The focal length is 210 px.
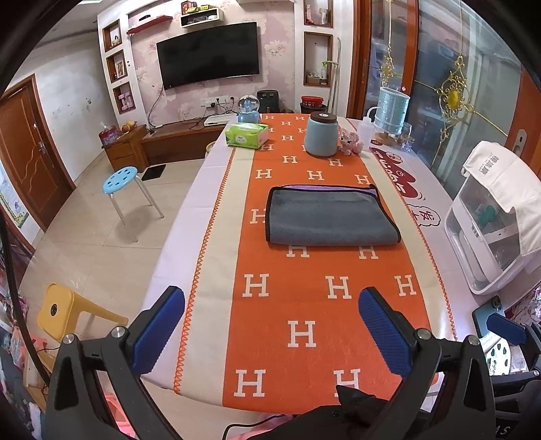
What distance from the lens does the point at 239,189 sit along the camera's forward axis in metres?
0.549

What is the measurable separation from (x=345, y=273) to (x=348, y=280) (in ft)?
0.048

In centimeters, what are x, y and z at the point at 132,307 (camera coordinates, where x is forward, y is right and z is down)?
(106.7, -88.9, 50.6)

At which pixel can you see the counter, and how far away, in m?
[203,190], 0.554 m

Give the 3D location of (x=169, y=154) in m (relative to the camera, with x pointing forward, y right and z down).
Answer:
(2.079, -1.139, -0.854)

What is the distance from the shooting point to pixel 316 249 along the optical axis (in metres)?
0.412

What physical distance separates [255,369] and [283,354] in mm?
50

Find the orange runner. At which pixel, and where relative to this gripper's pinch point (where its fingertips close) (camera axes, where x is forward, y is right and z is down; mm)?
(304, 305), offset (205, 60, 94)

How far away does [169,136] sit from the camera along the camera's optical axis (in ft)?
6.246

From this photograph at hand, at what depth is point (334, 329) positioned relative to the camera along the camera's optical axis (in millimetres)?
303

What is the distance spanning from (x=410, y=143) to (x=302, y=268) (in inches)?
31.13

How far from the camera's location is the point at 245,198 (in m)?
0.523

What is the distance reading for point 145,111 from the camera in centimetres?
196.2

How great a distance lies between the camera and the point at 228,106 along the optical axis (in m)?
2.022

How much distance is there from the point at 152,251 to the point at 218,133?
1308 millimetres

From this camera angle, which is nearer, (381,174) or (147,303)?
(147,303)

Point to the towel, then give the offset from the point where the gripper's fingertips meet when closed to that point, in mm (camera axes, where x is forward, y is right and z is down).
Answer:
(330,217), offset (322, 136, -63)

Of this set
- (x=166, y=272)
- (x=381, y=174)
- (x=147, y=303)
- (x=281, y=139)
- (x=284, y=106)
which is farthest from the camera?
(x=284, y=106)

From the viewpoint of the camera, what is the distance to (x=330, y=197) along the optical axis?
50.5 cm

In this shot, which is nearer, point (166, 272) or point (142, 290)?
point (166, 272)
